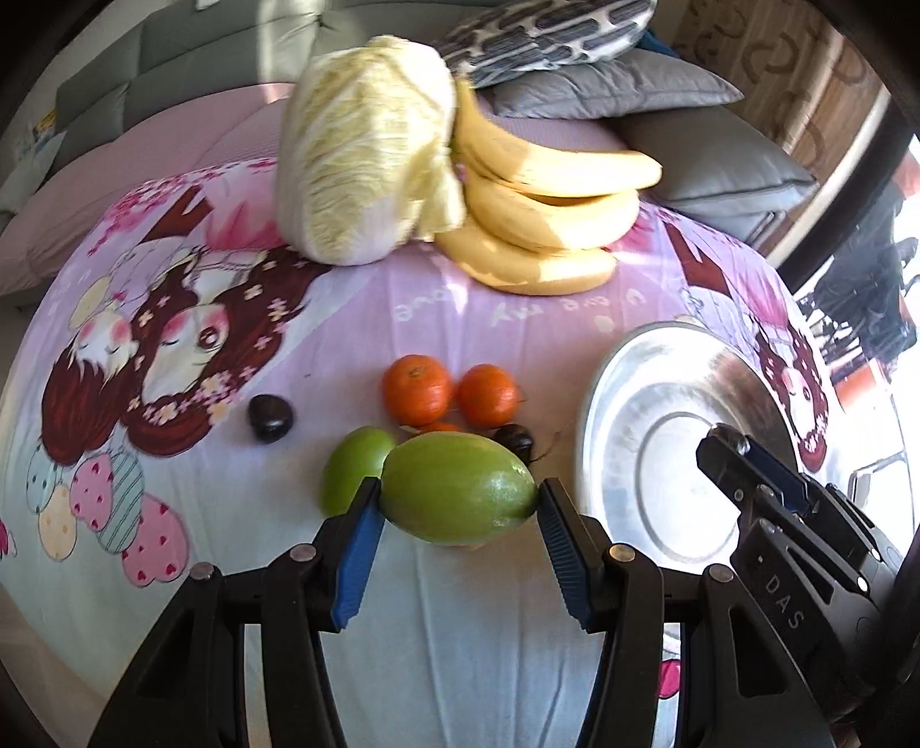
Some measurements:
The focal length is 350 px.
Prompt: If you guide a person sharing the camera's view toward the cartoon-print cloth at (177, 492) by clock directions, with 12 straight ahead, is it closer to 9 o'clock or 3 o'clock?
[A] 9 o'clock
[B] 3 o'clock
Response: [A]

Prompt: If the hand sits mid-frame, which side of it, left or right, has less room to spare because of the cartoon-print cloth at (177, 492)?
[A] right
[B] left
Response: [B]

